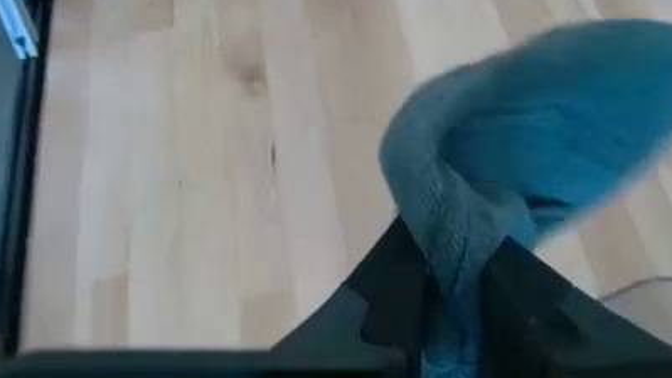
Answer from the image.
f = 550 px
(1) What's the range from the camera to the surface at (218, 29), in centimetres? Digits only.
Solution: 57.6
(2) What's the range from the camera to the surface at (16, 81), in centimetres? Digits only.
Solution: 59.7
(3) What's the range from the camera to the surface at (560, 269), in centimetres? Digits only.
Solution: 42.4
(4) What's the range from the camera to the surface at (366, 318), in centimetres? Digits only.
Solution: 6.7
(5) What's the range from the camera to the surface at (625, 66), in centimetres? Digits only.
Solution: 11.0
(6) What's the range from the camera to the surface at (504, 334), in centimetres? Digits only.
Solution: 7.5
